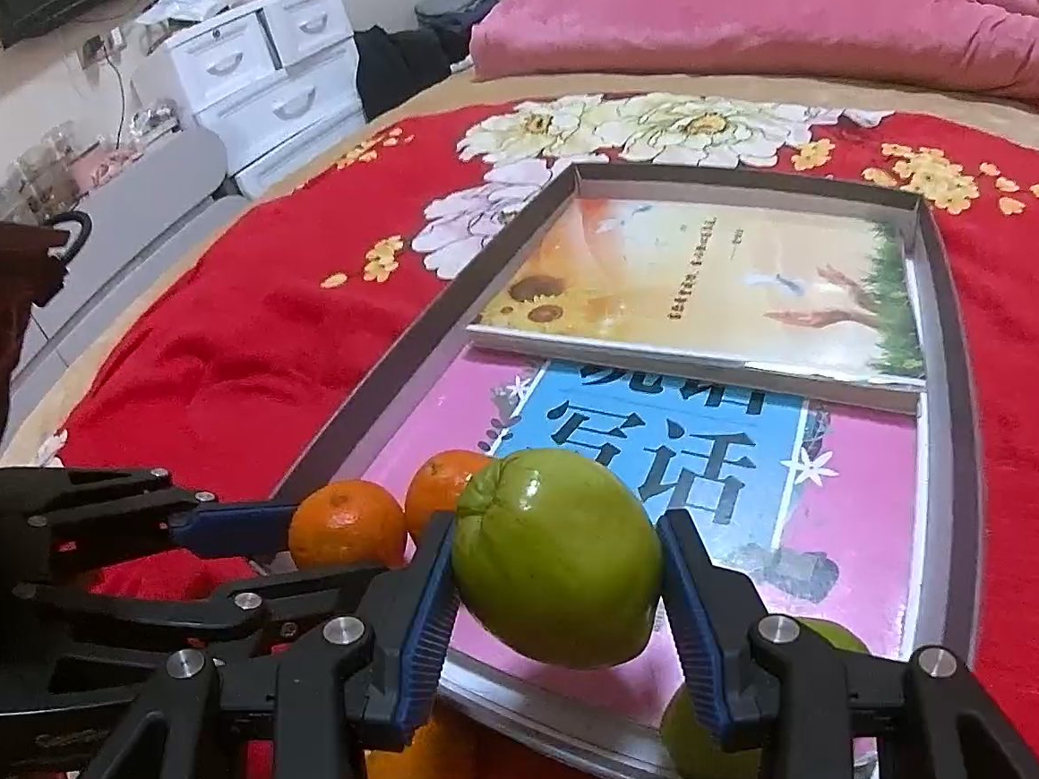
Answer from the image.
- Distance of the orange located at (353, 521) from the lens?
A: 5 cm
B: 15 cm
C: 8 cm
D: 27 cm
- B
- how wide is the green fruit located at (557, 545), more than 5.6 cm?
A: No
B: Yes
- A
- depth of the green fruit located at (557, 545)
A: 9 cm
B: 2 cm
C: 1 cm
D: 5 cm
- A
